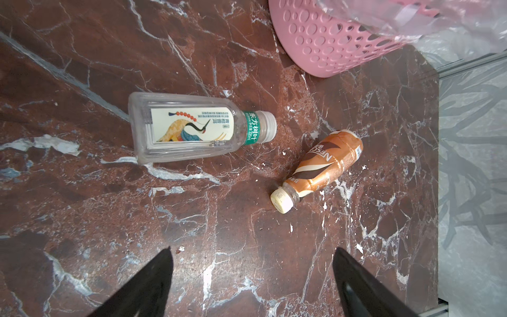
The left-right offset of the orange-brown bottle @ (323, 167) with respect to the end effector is 10.6 cm right.
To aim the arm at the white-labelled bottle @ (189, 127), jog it 5.6 cm left and 3.8 cm up.
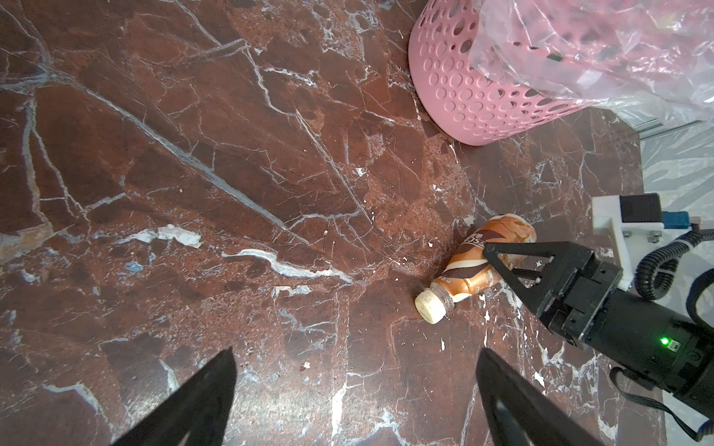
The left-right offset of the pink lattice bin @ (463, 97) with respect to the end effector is 12.6 cm right.
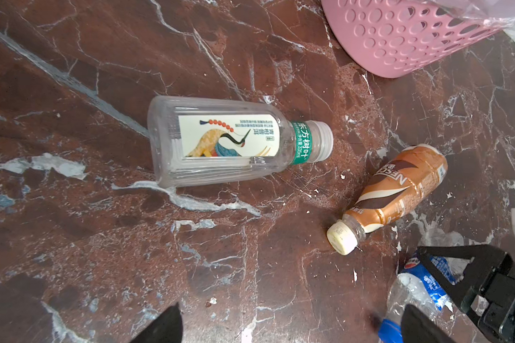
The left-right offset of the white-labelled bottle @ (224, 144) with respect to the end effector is 4.6 cm left.
